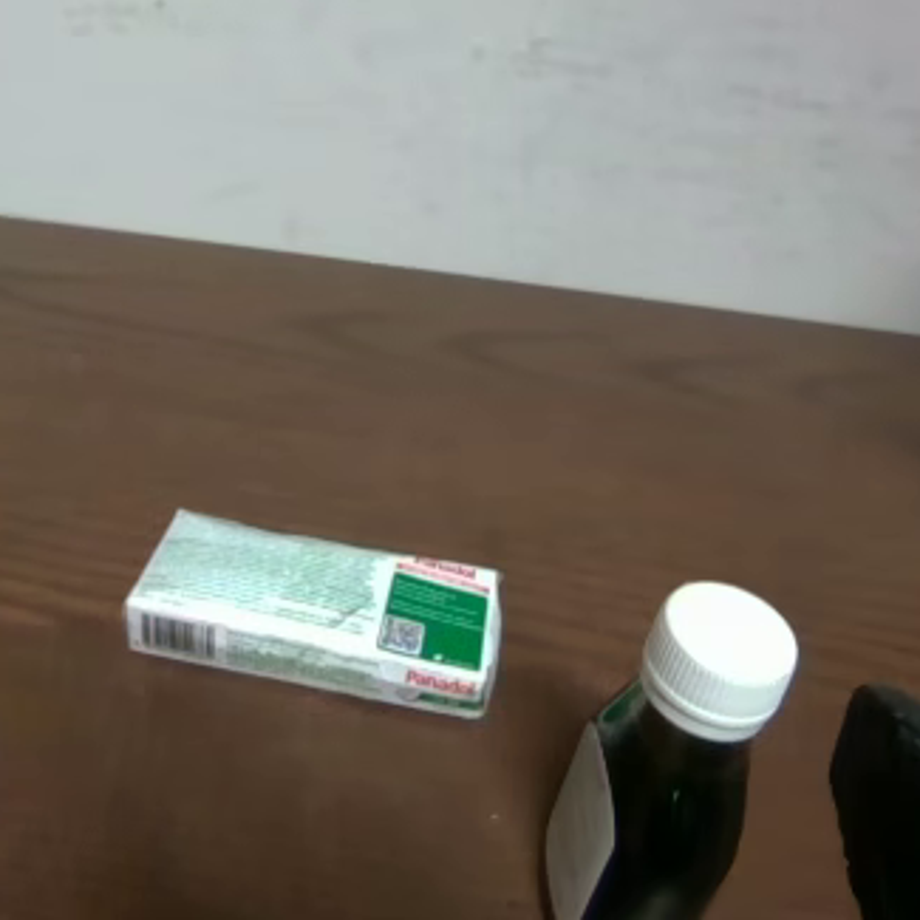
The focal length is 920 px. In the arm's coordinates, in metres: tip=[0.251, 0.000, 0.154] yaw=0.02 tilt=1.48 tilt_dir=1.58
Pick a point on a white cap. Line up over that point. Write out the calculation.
White cap: pixel (720, 658)
Where the gripper would land: below the image
Error right in the image ~ 0.082 m
Error up in the image ~ 0.075 m
Image right, in the arm's axes = (cos(yaw), sin(yaw)) = (cos(0.02), sin(0.02)) = (1.000, 0.020)
Image up, in the arm's axes = (-sin(yaw), cos(yaw)) = (-0.020, 1.000)
Move = error right * image right + error up * image up = 0.082 * (1.000, 0.020) + 0.075 * (-0.020, 1.000) = (0.081, 0.077) m
Goal = tip + move = (0.251, 0.000) + (0.081, 0.077) = (0.332, 0.077) m
Length of the move = sqrt(0.081**2 + 0.077**2) = 0.112 m
Lined up to begin with (within 0.02 m)? 0.112 >= 0.02, so no
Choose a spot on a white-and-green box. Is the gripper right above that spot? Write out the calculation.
White-and-green box: pixel (312, 612)
Where the gripper would land: below the image
Error right in the image ~ -0.003 m
Error up in the image ~ 0.162 m
Image right, in the arm's axes = (cos(yaw), sin(yaw)) = (cos(0.02), sin(0.02)) = (1.000, 0.020)
Image up, in the arm's axes = (-sin(yaw), cos(yaw)) = (-0.020, 1.000)
Move = error right * image right + error up * image up = -0.003 * (1.000, 0.020) + 0.162 * (-0.020, 1.000) = (-0.006, 0.162) m
Goal = tip + move = (0.251, 0.000) + (-0.006, 0.162) = (0.245, 0.162) m
Length of the move = sqrt((-0.006)**2 + 0.162**2) = 0.162 m
Lined up (within 0.02 m)? 0.162 >= 0.02, so no
